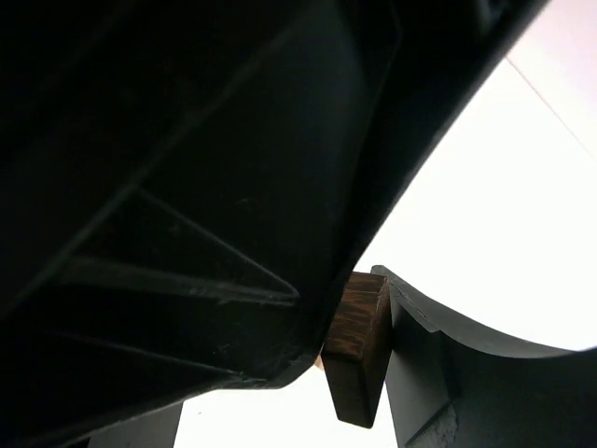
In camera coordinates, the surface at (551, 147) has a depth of 478 millimetres.
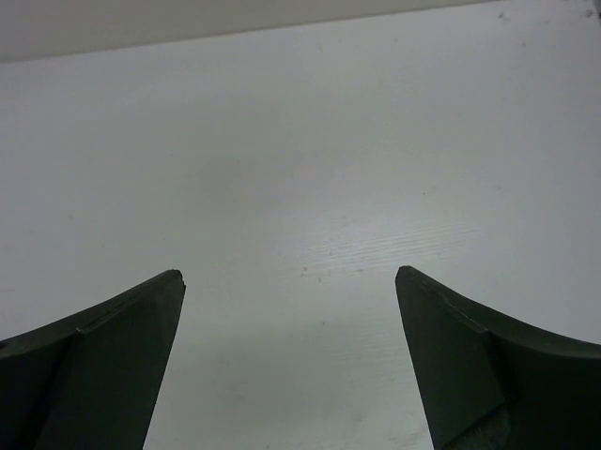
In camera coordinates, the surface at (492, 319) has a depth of 90 millimetres.
